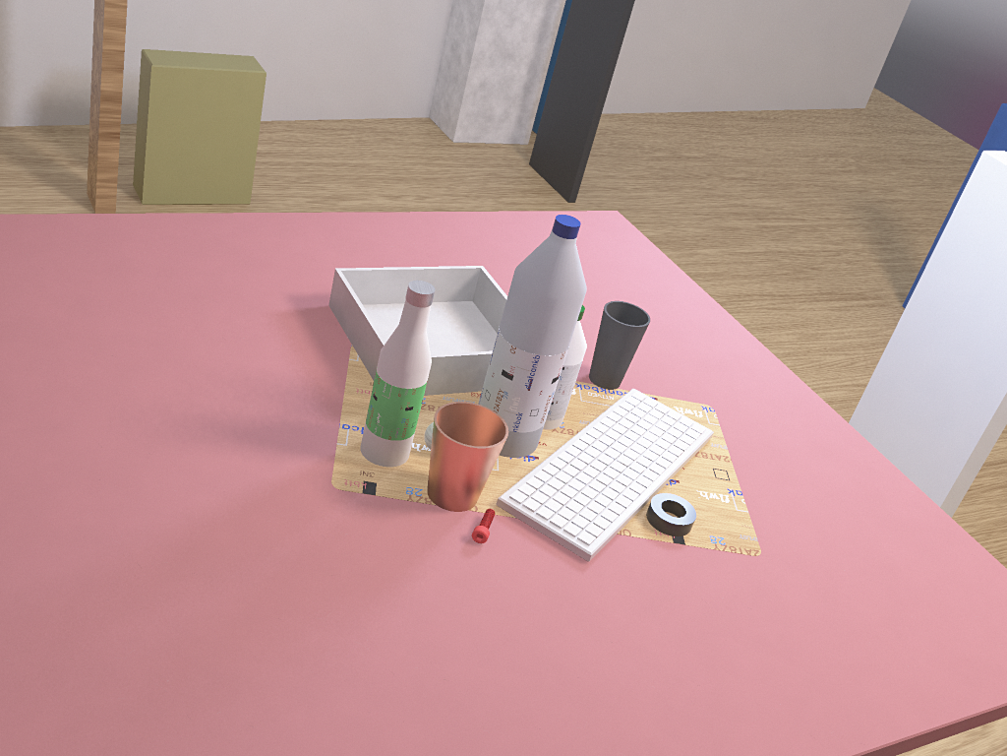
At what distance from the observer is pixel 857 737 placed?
1161 mm

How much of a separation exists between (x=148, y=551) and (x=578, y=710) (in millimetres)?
459

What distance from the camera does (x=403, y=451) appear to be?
134.3 cm

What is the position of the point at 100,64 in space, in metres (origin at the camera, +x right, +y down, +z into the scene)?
(-1.080, -0.840, 3.037)

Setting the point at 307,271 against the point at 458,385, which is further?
the point at 307,271

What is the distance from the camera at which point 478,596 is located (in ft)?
3.944

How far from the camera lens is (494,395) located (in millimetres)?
1384

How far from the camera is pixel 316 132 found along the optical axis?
13.550 ft

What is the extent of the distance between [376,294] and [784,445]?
0.619 m

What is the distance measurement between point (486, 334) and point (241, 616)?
66.3 centimetres

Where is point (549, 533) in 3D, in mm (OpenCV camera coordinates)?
(53, 178, 1303)

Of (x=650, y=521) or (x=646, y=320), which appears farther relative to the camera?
(x=646, y=320)

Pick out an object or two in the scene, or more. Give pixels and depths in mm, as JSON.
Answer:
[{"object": "bottle", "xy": [399, 383], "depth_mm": 1280}, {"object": "cup", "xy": [458, 461], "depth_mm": 1255}]

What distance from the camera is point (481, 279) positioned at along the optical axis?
1.690 meters

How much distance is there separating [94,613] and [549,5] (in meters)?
3.560

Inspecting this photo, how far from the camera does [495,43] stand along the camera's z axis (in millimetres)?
4185

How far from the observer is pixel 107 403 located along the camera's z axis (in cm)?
132.2

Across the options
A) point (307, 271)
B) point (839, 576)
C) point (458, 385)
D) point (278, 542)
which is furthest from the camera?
point (307, 271)
